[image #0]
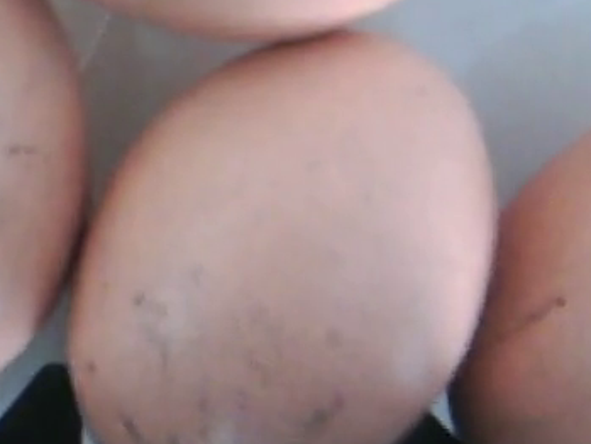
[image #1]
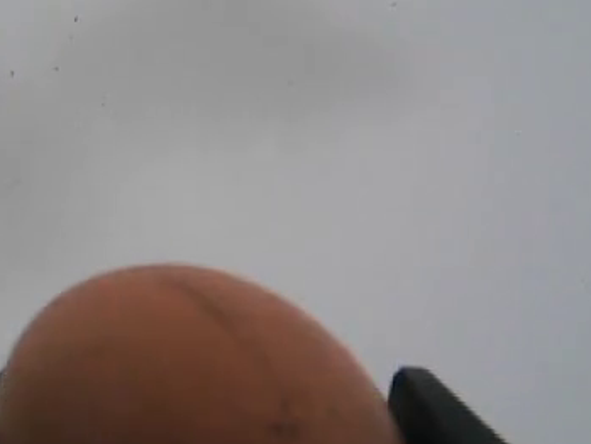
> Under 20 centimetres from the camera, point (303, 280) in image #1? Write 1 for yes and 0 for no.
0
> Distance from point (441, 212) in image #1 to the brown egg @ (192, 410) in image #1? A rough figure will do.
28 centimetres
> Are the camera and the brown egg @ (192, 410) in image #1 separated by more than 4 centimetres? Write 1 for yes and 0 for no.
1
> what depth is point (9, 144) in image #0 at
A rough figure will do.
8 centimetres
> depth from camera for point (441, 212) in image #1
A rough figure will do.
35 centimetres
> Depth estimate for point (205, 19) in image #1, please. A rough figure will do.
37 centimetres
